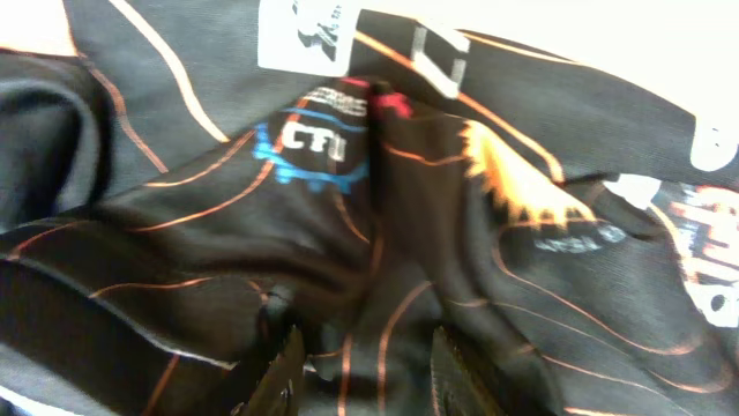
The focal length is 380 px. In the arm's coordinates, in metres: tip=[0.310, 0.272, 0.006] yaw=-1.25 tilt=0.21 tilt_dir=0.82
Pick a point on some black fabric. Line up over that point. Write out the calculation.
Black fabric: at (520, 139)
Spot straight below the gripper: (365, 344)
Offset right in the picture ≈ 0.037 m
Offset up in the picture ≈ 0.050 m
Picture right, in the arm's axes = (cos(yaw), sin(yaw)) = (cos(-1.25), sin(-1.25)) = (0.315, -0.949)
Picture up, in the arm's axes = (-sin(yaw), cos(yaw)) = (0.949, 0.315)
Move = offset right × picture right + offset up × picture up = 0.037 × (0.315, -0.949) + 0.050 × (0.949, 0.315) = (0.059, -0.019) m
Target = tip + move = (0.310, 0.272) + (0.059, -0.019) = (0.369, 0.253) m
Length of the move = √(0.059² + (-0.019)²) = 0.062 m
Lined up before moving (within 0.02 m)? 0.062 ≥ 0.02, so no
